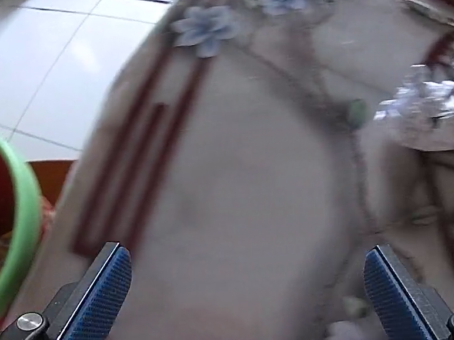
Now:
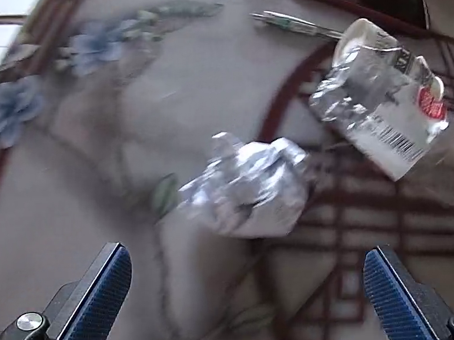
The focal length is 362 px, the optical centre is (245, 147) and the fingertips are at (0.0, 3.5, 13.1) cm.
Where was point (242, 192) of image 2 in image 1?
[431, 108]
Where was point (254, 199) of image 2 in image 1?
[439, 114]
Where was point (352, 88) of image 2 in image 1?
out of view
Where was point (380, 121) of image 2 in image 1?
out of view
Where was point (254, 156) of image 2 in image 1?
[436, 86]
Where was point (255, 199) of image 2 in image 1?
[440, 114]
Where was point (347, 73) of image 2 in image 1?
out of view
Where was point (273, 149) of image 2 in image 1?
[445, 85]
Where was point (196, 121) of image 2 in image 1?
[372, 66]
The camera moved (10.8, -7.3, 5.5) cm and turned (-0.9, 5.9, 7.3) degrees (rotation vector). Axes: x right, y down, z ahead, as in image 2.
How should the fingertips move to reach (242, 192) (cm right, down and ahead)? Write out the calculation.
In image 1: (431, 108)
Lens distortion: too large to triangulate
Depth by eye ≈ 19.4 cm
Right of the camera = (x − centre x) × depth ÷ focal length = (242 − 245) × 19.4 ÷ 362 = -0.2 cm
Down from the camera = (y − centre y) × depth ÷ focal length = (192 − 147) × 19.4 ÷ 362 = 2.4 cm
From the fingertips = (right, down, depth) − fingertips = (-0.2, 2.4, 19.4) − (0.0, 3.5, 13.1) = (-0.2, -1.1, 6.3) cm
Between the fingers? no
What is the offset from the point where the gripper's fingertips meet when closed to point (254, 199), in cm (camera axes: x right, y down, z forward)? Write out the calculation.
In image 1: (439, 114)
Lens distortion: too large to triangulate
Depth by eye ≈ 19.3 cm
Right of the camera = (x − centre x) × depth ÷ focal length = (254 − 245) × 19.3 ÷ 362 = 0.5 cm
Down from the camera = (y − centre y) × depth ÷ focal length = (199 − 147) × 19.3 ÷ 362 = 2.8 cm
From the fingertips = (right, down, depth) − fingertips = (0.5, 2.8, 19.3) − (0.0, 3.5, 13.1) = (0.5, -0.7, 6.2) cm
Between the fingers? no
